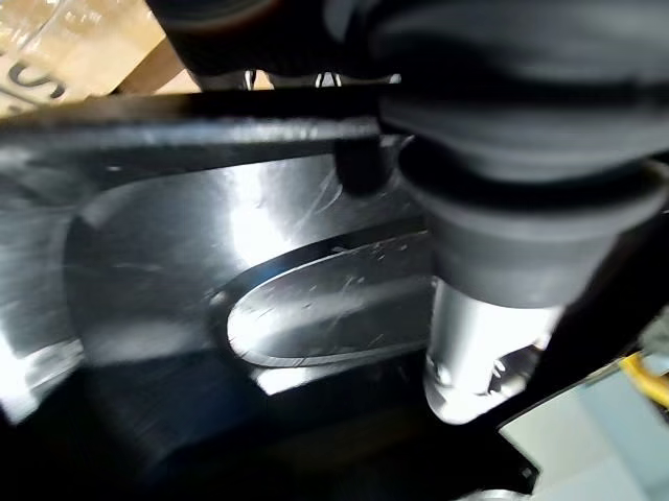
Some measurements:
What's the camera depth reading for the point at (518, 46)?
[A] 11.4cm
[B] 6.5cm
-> [B] 6.5cm
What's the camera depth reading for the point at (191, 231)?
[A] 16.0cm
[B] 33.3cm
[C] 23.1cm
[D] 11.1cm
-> [A] 16.0cm
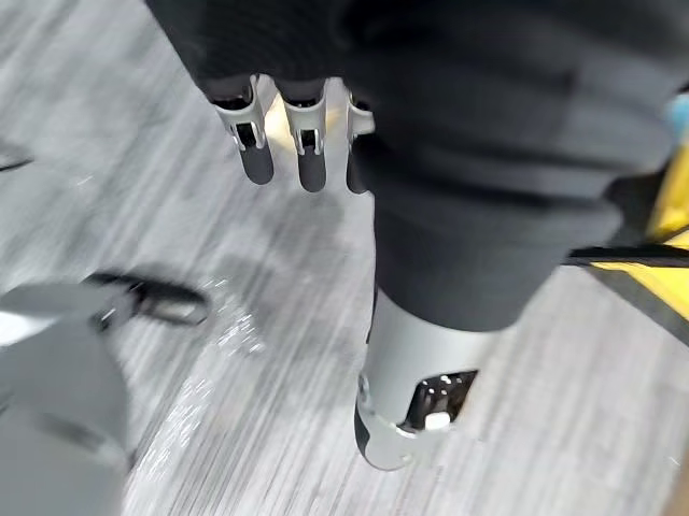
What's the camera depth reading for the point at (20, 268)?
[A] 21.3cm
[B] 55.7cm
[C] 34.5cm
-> [B] 55.7cm
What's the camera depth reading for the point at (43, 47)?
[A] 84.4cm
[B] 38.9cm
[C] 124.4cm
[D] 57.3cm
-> [D] 57.3cm
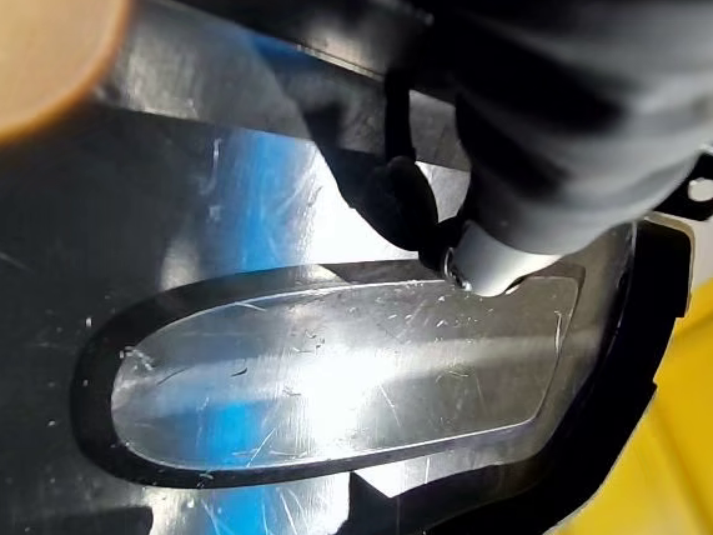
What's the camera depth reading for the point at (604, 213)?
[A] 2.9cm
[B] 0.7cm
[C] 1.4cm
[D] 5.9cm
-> [D] 5.9cm
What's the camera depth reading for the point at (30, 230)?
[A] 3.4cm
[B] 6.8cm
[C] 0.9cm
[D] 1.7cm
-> [B] 6.8cm
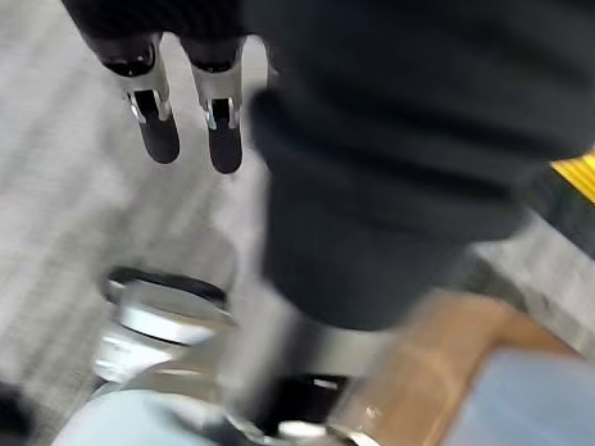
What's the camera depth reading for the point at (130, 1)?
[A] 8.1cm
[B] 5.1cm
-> [A] 8.1cm
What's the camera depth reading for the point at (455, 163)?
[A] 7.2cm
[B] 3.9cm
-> [A] 7.2cm
